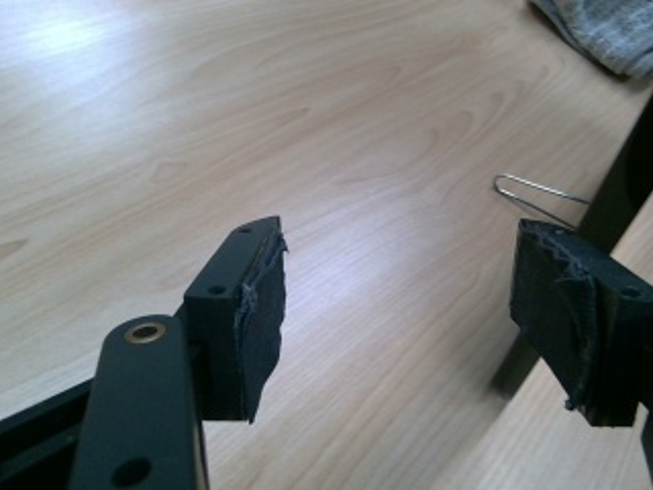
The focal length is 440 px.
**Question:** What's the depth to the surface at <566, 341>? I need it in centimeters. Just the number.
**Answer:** 8.0

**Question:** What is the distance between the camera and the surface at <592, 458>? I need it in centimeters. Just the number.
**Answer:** 21.7

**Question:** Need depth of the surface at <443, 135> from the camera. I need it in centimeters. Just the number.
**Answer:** 31.6

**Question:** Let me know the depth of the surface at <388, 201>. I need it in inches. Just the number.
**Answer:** 10.7

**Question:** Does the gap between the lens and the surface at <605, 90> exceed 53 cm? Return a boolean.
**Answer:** False

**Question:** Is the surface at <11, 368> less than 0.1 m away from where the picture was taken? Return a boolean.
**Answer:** False

